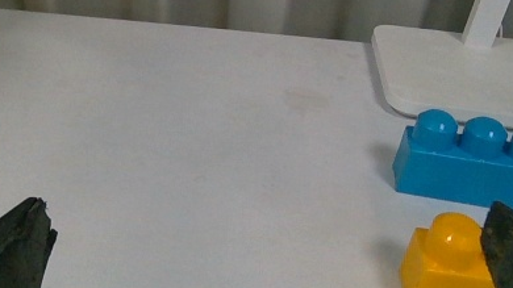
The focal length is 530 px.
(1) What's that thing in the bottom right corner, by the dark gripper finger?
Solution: A yellow-orange toy building block
(2) Find the distance between the yellow block at [449, 268] and the camera. Use inches. A rough figure will do. Number only.
Solution: 11
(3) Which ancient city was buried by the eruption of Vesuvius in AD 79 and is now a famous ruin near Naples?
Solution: Pompeii
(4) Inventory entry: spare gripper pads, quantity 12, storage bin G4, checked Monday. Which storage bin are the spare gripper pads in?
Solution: The spare gripper pads are in storage bin G4.
(5) What left-right shift would put the TCP in line with the yellow block at [449, 268]? Use inches. A rough figure will do. Number only. Count right as positive.
Solution: 4
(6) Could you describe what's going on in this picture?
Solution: A mostly empty pale tabletop is seen between two dark gripper fingers. On the right are a blue block and a yellow-orange block with rounded studs, with a flat white base and upright post behind them. Something greyish with vertical folds or bands runs along the back.
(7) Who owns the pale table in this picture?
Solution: The photo can't tell me that.
